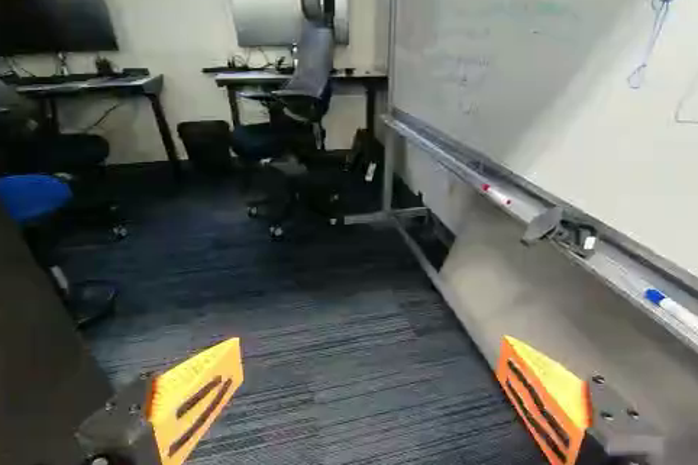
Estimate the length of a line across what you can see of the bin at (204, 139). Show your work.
Physical size ~ 41.9 cm
Endpoints: (203, 120), (206, 174)
Size in the image = sqrt((206 - 203)**2 + (174 - 120)**2) = 54 px
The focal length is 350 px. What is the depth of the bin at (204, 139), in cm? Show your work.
Distance = focal length * physical size / size in the image = 350 * 41.9 / 54 = 271.6 cm
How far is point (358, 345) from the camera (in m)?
1.399
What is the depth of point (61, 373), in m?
0.891
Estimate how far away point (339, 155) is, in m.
3.194
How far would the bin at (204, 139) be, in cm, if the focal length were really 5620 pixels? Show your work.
Distance = focal length * physical size / size in the image = 5620 * 41.9 / 54 = 4360.7 cm
